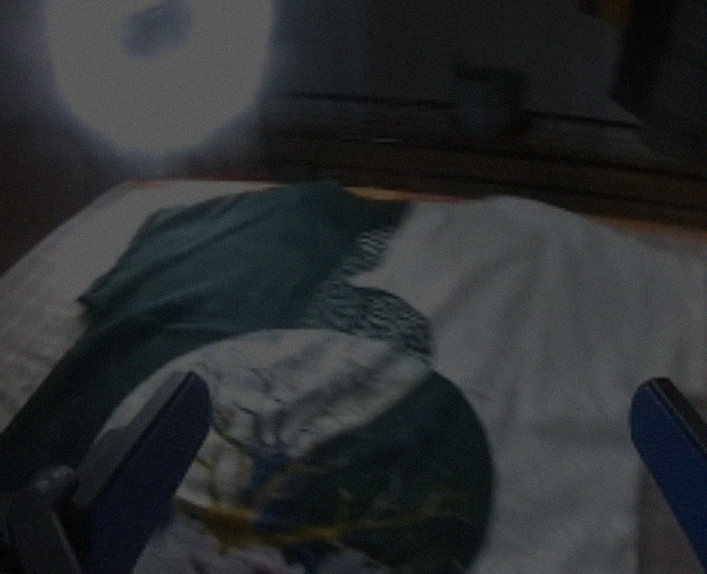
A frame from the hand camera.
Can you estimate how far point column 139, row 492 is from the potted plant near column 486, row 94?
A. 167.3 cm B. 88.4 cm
B
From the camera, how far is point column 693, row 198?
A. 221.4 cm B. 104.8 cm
B
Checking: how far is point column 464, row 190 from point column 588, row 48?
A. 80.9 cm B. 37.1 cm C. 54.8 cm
C
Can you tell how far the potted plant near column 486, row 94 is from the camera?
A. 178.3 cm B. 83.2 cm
B
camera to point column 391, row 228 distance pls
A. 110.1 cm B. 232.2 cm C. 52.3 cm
C
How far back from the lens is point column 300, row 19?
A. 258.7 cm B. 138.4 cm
B
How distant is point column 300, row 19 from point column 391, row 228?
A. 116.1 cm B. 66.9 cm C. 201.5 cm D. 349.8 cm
A
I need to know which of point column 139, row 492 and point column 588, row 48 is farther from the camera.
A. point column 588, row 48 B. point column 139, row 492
A
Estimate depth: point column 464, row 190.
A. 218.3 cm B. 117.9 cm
B
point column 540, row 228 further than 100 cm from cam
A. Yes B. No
B
